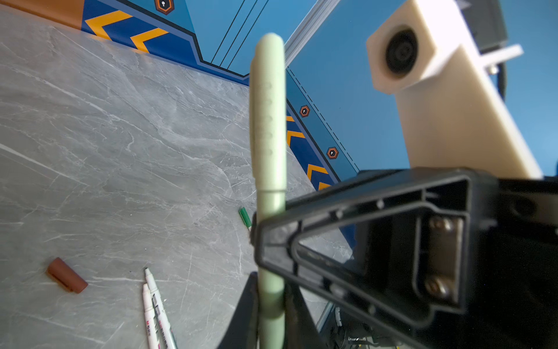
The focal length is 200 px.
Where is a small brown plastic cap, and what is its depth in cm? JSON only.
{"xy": [67, 275], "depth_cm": 20.8}
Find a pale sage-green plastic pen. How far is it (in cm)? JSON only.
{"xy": [269, 202], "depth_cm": 7.6}
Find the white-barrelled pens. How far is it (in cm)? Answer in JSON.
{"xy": [154, 302], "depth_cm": 24.8}
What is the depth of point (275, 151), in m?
0.077
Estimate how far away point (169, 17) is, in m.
0.492
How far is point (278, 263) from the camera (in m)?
0.073
